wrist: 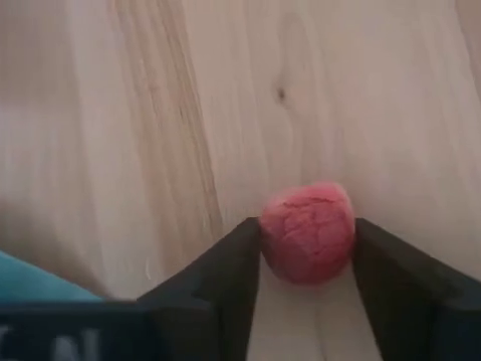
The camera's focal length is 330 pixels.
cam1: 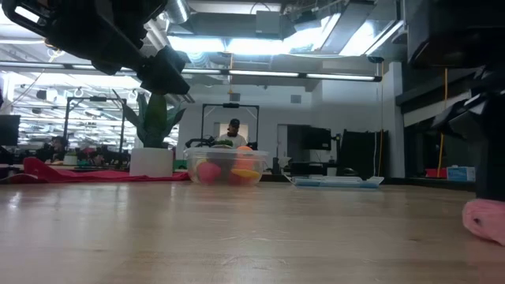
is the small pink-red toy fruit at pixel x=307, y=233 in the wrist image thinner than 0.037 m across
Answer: yep
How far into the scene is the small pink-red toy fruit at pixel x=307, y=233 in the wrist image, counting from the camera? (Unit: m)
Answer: 0.090 m
